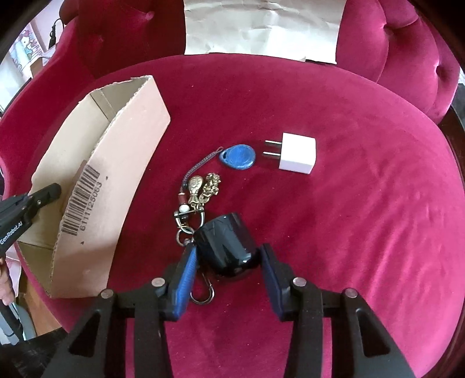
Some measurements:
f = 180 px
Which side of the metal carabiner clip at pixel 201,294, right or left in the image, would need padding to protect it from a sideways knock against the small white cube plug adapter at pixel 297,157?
right
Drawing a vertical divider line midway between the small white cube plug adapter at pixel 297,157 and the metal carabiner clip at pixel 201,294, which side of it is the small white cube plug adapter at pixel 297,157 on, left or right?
right
